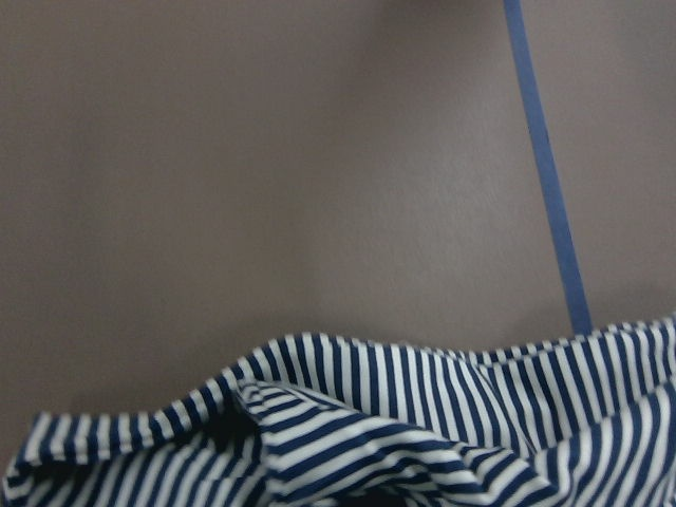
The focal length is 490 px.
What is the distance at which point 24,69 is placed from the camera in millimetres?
225

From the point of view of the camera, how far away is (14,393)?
0.596 feet

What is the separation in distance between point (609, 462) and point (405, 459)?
8.4 centimetres

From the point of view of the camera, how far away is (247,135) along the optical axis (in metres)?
0.230

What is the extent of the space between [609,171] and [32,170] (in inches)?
10.79

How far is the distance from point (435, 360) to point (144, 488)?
11.7cm

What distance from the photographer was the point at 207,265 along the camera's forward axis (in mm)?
206

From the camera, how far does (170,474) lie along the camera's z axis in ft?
0.566

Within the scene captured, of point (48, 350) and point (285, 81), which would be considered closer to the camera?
point (48, 350)

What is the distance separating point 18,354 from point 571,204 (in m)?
0.251

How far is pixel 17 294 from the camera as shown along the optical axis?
0.193 metres

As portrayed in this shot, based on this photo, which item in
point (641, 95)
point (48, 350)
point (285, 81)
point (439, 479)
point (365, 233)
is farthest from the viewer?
point (641, 95)

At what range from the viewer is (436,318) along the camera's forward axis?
0.212m

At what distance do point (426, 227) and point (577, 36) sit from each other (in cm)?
15.5

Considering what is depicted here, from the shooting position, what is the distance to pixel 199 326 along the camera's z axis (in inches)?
7.75

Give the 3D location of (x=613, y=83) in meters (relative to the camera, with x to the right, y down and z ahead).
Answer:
(0.152, -0.095, 0.270)

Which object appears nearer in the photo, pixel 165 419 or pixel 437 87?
pixel 165 419

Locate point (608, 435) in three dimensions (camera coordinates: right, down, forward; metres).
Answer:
(0.106, 0.070, 0.192)

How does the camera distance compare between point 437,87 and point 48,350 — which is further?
point 437,87

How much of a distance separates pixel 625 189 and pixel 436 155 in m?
0.099

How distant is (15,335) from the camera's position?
188 mm

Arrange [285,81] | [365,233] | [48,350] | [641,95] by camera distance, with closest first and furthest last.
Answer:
1. [48,350]
2. [365,233]
3. [285,81]
4. [641,95]

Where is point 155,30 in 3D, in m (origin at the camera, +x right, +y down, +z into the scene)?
(-0.090, -0.111, 0.242)
